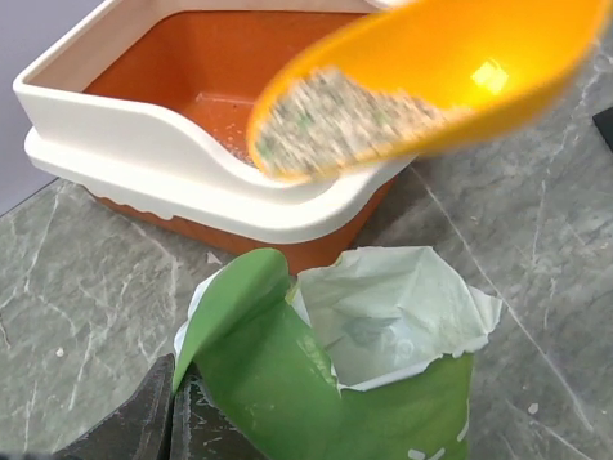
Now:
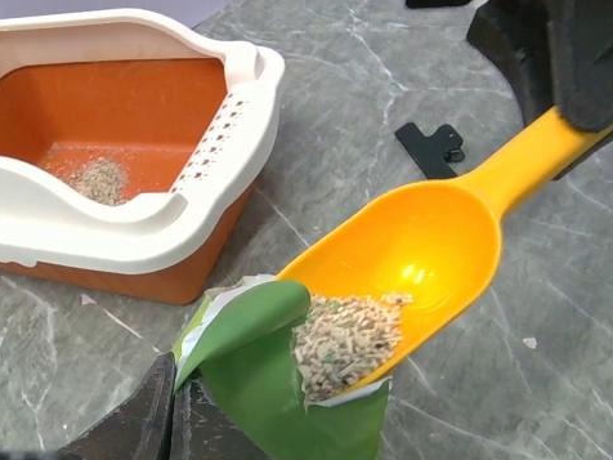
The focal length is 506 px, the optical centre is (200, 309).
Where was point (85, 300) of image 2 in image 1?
[211, 259]
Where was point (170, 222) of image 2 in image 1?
[317, 194]
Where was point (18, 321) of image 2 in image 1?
[143, 270]
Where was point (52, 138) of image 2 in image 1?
[198, 89]
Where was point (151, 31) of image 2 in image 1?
out of view
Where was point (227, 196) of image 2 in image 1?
[384, 172]
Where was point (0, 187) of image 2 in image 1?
[150, 136]
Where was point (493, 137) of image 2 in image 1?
out of view
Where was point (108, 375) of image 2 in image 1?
hidden
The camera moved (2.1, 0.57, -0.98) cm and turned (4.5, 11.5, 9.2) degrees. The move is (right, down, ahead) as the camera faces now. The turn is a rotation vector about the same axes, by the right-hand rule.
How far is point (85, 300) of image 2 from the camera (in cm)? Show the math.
Match in image 1: (211, 259)
Lens distortion: small
Without the rotation = (211, 259) rotated by (-4.5, -11.5, -9.2) degrees = (104, 305)
Shift in x = 104 − 85 = 19 px
Pixels from centre = 104 − 200 = -96 px
Depth = (focal length × move right − pixels from centre × move ahead) / shift = (506 × 2.1 − (-96) × (-0.98)) / 19 = (1062.6 − 94.08) / 19 = 968.52 / 19 = 51.0 cm
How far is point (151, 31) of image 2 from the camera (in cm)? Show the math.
Match in image 1: out of view, so can't triangulate
Depth by eye ≈ 49.5 cm
